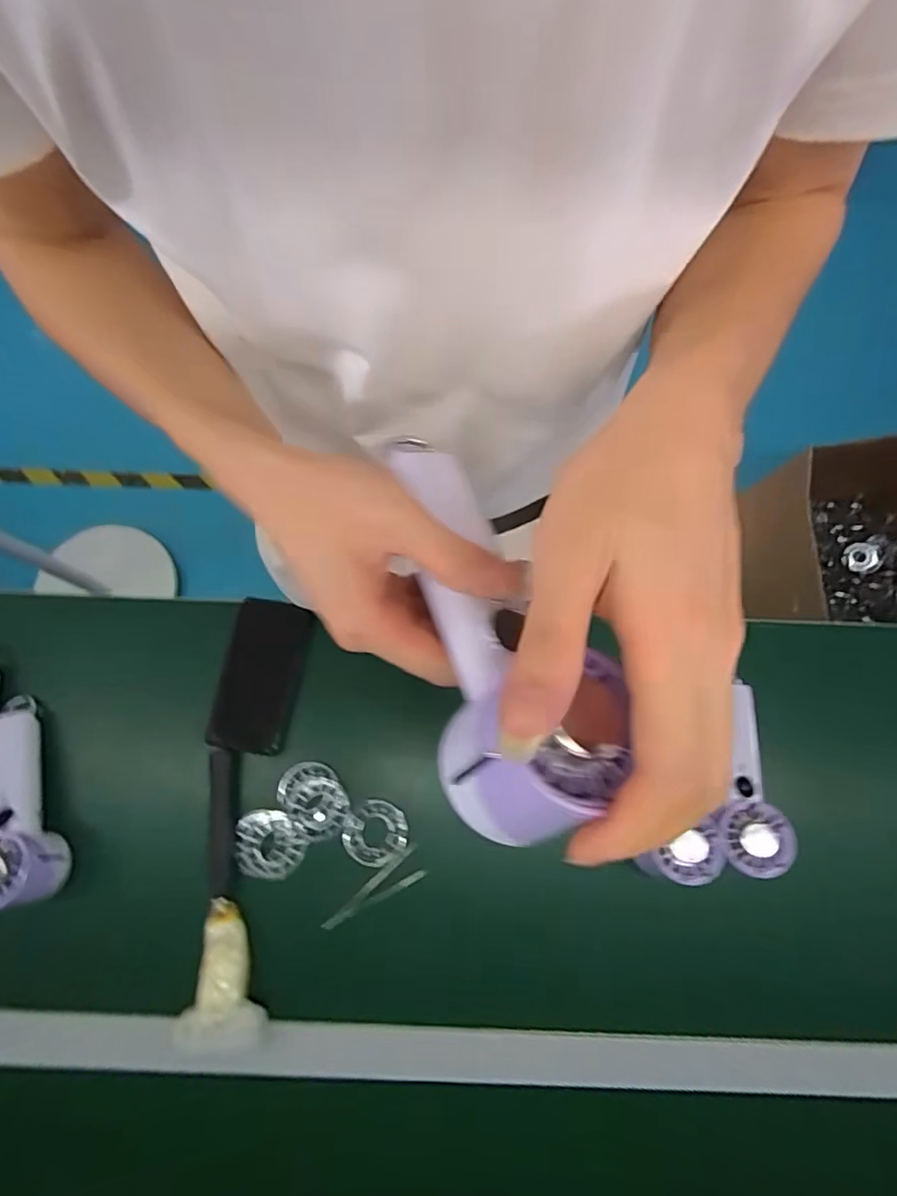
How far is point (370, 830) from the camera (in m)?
0.54
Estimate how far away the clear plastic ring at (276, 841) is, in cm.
53.5
